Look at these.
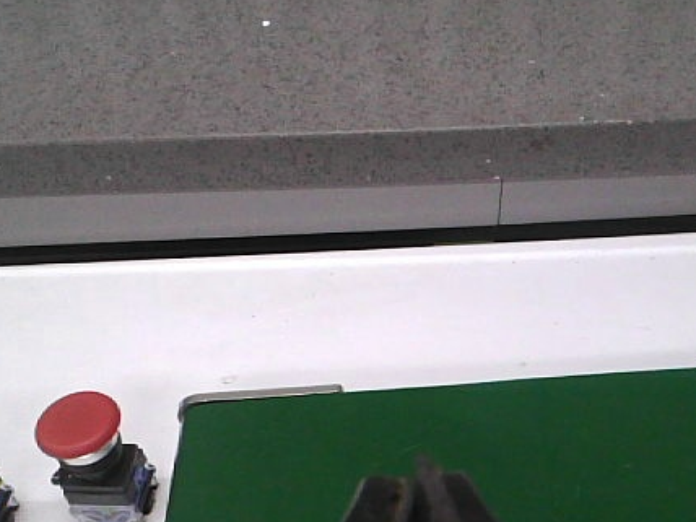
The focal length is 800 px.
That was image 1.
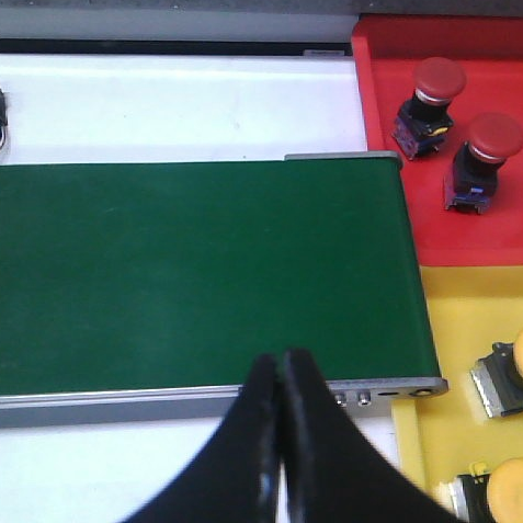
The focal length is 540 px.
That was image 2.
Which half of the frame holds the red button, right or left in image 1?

left

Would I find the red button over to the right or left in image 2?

right

